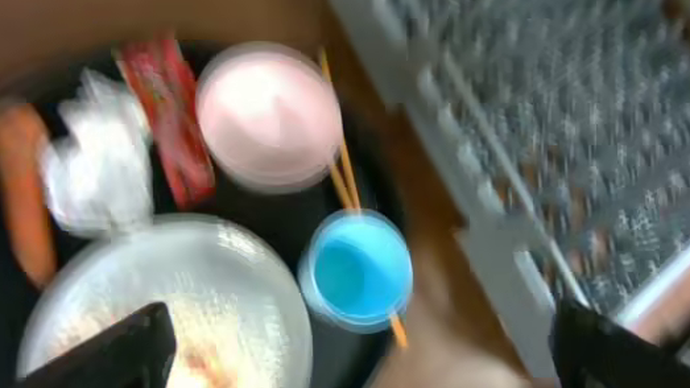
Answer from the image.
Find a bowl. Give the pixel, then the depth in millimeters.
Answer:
[269, 112], 411 mm
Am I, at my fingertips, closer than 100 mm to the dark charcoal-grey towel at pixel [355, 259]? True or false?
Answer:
This photo doesn't show any dark charcoal-grey towel.
